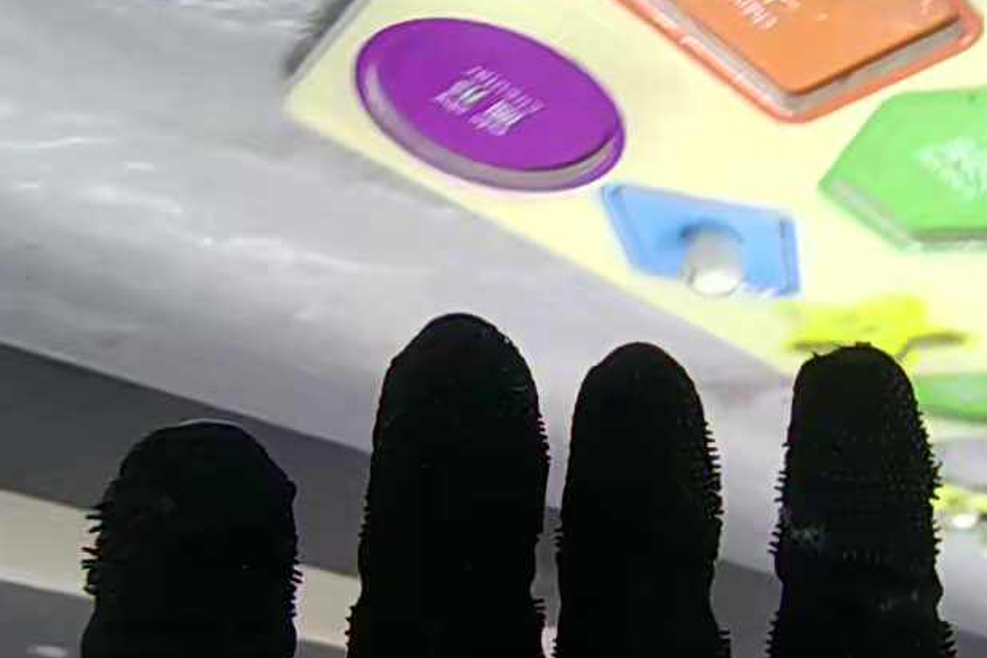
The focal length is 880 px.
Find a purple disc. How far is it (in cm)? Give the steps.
Pixel: (479, 99)
Opposite edges: (356, 66), (624, 143)
Size in the image = √((624 − 356)² + (143 − 66)²) = 279 px
True size ≈ 4.9 cm
Distance from the camera = focal length × true size / size in the image = 880 × 4.9 / 279 = 15.5 cm
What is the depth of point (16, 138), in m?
0.21
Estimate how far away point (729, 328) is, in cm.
24.5
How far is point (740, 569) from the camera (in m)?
0.67
